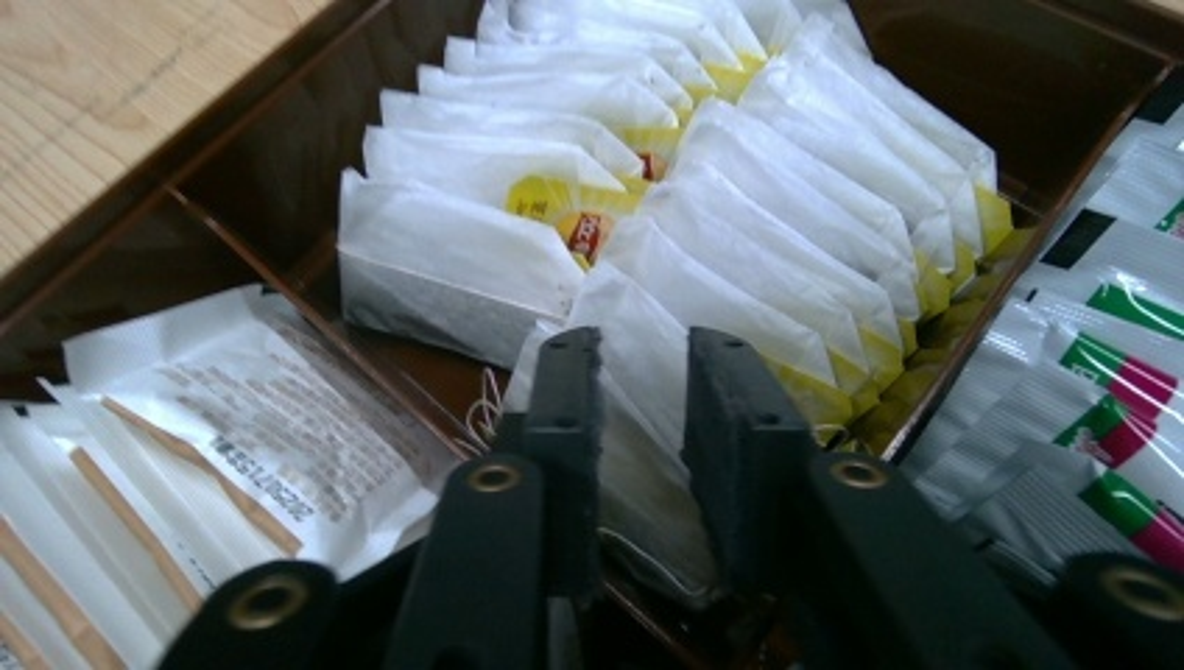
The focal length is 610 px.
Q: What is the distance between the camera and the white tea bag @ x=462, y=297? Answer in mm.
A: 135 millimeters
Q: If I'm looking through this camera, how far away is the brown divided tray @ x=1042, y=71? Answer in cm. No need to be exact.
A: 11 centimeters
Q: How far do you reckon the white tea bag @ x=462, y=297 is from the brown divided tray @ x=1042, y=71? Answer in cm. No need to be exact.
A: 12 centimeters
